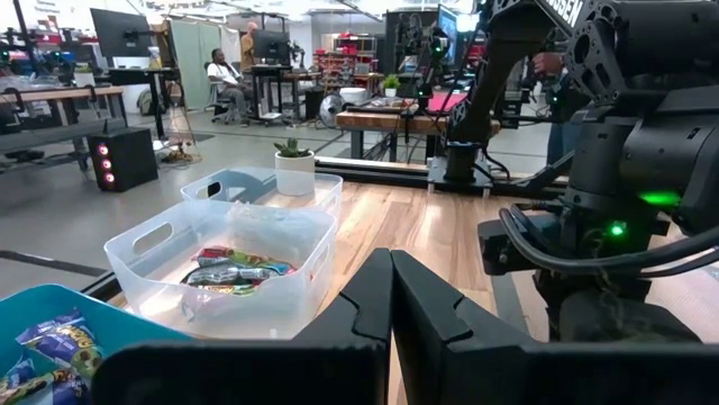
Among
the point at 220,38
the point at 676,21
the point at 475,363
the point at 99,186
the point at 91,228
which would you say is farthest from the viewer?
the point at 220,38

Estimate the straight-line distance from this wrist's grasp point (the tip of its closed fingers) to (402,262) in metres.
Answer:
0.018

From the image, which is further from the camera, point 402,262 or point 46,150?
point 46,150

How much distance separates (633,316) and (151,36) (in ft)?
14.202

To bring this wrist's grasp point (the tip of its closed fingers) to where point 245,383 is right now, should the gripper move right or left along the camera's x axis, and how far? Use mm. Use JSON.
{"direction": "left", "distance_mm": 21}

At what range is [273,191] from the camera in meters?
0.718

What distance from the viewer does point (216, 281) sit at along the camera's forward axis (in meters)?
0.378

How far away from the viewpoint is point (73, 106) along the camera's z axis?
9.491 feet

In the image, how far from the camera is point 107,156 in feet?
9.238

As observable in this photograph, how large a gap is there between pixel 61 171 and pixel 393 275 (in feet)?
14.521

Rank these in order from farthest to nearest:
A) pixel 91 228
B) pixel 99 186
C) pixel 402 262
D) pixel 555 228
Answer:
pixel 99 186 → pixel 91 228 → pixel 555 228 → pixel 402 262

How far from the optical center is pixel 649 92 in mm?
208

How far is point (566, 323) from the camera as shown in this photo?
0.221 m

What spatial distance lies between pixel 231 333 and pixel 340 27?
4.911 m

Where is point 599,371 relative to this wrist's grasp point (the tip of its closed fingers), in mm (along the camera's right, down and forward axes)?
(12, -3, -75)

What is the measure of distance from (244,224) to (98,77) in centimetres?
342.1

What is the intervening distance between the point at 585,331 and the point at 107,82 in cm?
388.5

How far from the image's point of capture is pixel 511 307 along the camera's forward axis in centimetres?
39.4

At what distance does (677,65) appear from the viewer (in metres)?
0.220

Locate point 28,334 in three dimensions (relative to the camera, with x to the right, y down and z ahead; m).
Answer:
(-0.250, 0.097, 0.270)

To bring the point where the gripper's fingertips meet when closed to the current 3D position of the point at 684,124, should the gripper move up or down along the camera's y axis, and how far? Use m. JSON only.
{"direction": "up", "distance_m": 0.061}

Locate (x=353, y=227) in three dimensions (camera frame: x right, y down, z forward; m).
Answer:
(-0.014, 0.035, 0.581)

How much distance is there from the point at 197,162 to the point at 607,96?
383.8 centimetres

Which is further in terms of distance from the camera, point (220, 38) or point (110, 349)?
point (220, 38)

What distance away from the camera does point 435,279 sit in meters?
0.081

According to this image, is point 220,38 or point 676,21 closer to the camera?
point 676,21

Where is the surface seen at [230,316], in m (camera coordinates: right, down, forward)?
(-0.119, 0.100, 0.327)
